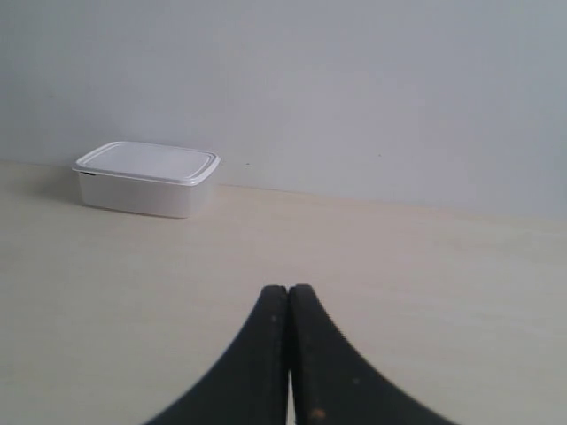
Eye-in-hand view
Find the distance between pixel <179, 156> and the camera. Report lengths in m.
0.676 m.

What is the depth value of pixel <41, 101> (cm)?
70.0 cm.

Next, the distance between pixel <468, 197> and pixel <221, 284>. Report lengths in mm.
440 mm.

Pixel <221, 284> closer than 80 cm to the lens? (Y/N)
Y.

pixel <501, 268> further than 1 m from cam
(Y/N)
N.

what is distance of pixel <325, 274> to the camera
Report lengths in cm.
52.3 cm.

